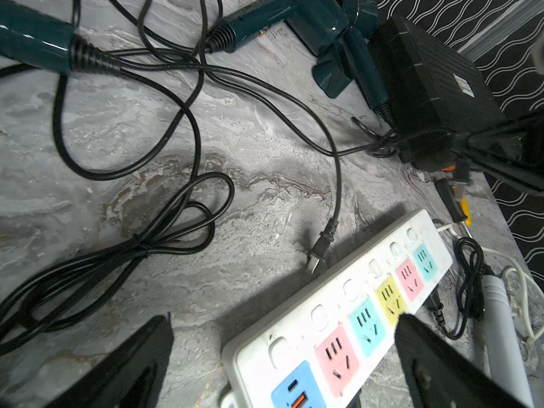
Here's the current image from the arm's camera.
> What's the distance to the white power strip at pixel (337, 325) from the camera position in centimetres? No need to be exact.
About 20 centimetres from the camera.
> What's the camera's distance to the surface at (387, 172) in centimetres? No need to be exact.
It's roughly 35 centimetres from the lens.
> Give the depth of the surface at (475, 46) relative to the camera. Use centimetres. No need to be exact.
Around 59 centimetres.
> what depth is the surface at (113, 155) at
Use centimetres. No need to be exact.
19 centimetres, roughly.
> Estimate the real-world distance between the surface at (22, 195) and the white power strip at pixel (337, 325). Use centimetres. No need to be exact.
Around 23 centimetres.
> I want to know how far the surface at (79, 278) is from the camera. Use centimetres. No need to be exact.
The camera is 15 centimetres from the surface at (79, 278).
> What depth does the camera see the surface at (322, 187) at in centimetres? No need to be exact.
28 centimetres or so.
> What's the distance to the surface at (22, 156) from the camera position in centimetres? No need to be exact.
16 centimetres, roughly.
